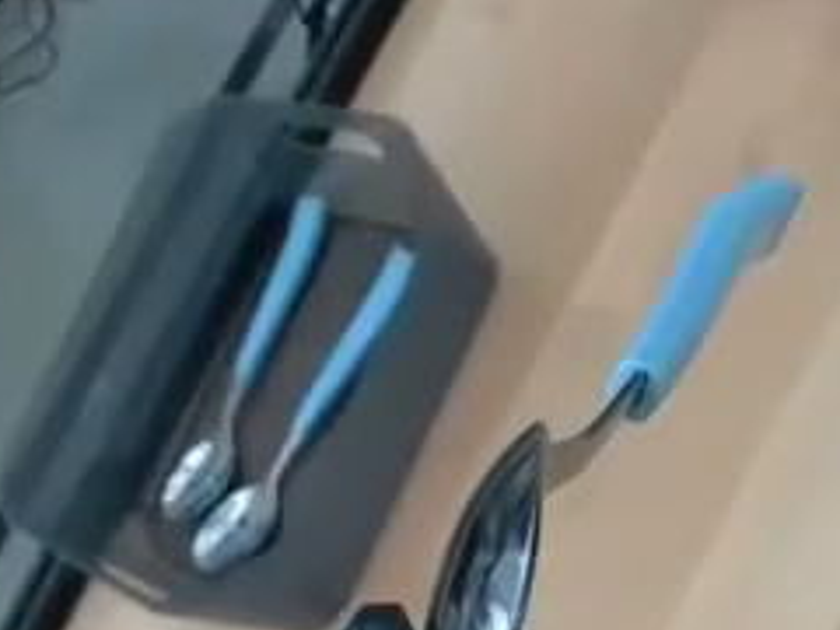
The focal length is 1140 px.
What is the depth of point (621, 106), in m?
0.45
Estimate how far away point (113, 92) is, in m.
2.16
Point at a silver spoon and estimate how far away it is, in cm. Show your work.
Position in the image: (201, 474)
Edge pixels: (179, 520), (327, 207)
Size in pixels = √((327 - 179)² + (520 - 207)²) = 346 px
True size ≈ 15.4 cm
Distance from the camera = focal length × true size / size in pixels = 1140 × 15.4 / 346 = 50.7 cm
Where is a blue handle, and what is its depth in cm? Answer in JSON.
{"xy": [309, 215], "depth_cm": 50.9}
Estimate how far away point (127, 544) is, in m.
0.51
